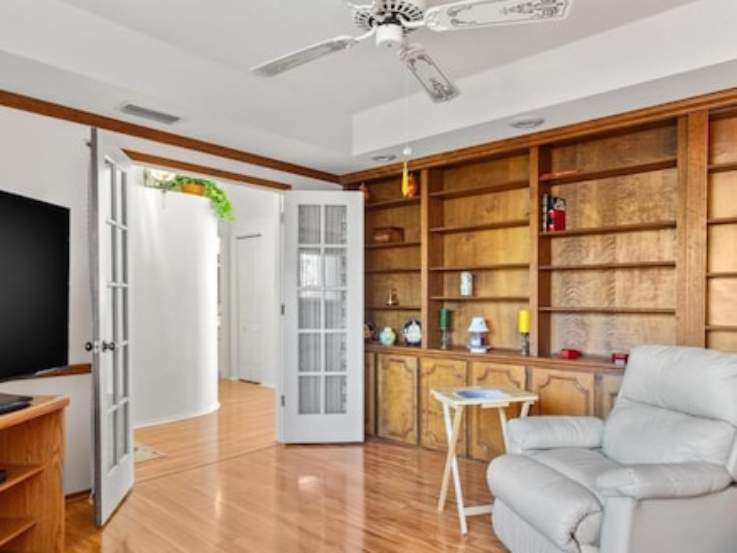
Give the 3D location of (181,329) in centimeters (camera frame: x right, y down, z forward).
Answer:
(-199, 58, 563)

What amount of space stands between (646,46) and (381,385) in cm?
319

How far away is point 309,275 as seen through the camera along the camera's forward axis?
467 cm

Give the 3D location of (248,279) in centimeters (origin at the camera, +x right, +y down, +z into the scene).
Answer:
(-179, 5, 796)

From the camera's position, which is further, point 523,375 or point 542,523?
point 523,375

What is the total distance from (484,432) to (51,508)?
282 cm

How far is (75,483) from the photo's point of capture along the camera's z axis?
328 centimetres

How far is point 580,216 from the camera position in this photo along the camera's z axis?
3797 mm

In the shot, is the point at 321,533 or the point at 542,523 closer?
the point at 542,523

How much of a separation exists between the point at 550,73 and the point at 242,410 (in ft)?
15.1

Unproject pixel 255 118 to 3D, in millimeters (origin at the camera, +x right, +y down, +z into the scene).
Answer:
(-762, -1065, 3646)

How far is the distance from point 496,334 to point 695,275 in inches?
63.1

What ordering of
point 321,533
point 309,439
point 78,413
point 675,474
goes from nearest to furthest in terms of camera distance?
1. point 675,474
2. point 321,533
3. point 78,413
4. point 309,439

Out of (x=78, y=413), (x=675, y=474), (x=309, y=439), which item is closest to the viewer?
(x=675, y=474)

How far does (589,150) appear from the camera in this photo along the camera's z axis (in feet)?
12.3

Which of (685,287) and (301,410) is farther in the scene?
(301,410)

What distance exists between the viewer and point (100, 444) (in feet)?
9.37

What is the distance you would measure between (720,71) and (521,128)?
121cm

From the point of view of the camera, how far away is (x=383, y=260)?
5.09 metres

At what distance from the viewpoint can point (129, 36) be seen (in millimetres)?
2966

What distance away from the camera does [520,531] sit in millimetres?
2314

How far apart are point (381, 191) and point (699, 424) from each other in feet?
11.3

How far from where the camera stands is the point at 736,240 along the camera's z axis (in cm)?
307
